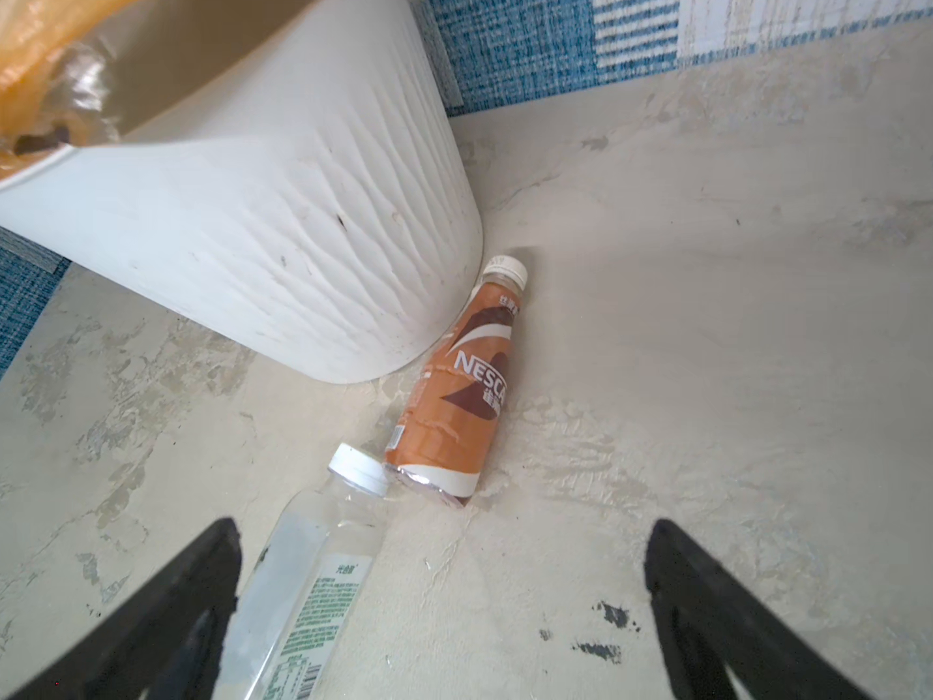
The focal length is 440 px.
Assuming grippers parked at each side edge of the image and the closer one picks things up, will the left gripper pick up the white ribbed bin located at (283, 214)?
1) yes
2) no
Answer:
1
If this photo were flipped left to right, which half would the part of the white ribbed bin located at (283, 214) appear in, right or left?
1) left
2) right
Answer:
2
